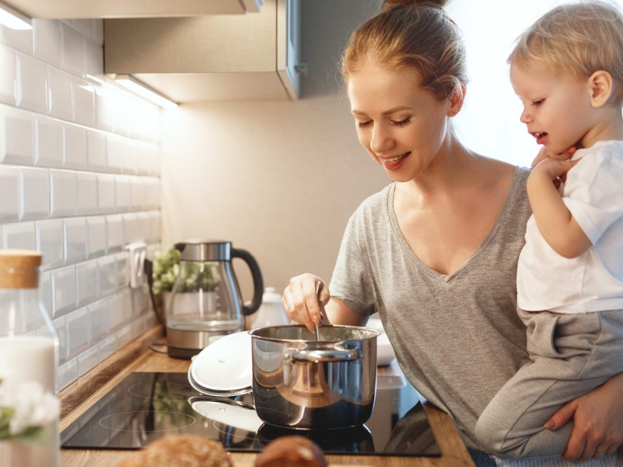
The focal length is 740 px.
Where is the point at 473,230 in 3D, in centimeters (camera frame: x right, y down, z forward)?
(31, -1, 141)

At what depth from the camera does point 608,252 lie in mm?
1197

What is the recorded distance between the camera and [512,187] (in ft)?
4.68

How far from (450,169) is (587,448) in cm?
59

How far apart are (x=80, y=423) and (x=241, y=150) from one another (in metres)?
1.20

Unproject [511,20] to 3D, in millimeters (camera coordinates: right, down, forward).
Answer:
(578, -616, 2144)

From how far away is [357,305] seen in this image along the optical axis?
1.53m

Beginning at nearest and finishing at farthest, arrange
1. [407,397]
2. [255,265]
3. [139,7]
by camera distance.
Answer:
1. [139,7]
2. [407,397]
3. [255,265]

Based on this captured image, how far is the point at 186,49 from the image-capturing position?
165cm

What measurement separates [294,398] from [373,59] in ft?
2.10

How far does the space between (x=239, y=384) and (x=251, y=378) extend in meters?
0.12

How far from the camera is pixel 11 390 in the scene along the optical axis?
0.70m

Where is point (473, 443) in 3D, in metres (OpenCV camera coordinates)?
(0.29, 0.38, 1.32)

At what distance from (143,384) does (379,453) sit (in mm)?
628

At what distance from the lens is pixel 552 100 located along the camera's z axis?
4.19 feet

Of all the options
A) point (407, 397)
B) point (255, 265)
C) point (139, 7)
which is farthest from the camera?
point (255, 265)

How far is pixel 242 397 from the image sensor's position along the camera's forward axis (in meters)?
1.34

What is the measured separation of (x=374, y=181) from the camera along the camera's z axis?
2232 millimetres

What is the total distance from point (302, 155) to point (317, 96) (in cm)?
18

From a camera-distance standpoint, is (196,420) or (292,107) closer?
(196,420)

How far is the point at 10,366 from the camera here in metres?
0.79

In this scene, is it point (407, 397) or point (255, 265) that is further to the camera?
point (255, 265)
